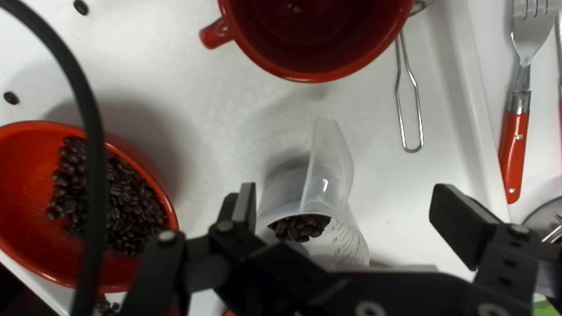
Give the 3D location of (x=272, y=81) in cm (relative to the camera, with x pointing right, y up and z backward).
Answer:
(-0.6, 5.8, -24.5)

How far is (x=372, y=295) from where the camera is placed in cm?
7.8

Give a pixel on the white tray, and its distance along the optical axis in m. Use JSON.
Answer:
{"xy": [219, 145], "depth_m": 0.270}

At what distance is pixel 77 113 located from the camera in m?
0.263

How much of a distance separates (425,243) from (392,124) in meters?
0.133

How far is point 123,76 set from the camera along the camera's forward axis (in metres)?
0.246

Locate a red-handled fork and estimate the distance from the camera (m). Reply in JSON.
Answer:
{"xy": [516, 145], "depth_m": 0.253}

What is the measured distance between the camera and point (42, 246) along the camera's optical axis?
287 millimetres

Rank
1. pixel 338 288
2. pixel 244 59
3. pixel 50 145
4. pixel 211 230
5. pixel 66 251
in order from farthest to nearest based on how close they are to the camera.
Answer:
pixel 66 251
pixel 50 145
pixel 244 59
pixel 211 230
pixel 338 288

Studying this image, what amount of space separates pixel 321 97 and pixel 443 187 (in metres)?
0.124

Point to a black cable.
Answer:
[90,132]

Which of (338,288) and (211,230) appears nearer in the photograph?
(338,288)

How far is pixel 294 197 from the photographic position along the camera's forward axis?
0.712ft

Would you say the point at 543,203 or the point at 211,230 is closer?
the point at 211,230

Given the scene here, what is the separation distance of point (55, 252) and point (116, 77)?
0.172 metres

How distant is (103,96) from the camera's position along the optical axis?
254 mm

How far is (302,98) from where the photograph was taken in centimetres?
25.0

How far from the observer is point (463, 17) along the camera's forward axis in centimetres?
20.8

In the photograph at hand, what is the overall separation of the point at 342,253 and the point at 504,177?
0.489ft

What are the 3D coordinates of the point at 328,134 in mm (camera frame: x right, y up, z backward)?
(38, 19, -258)
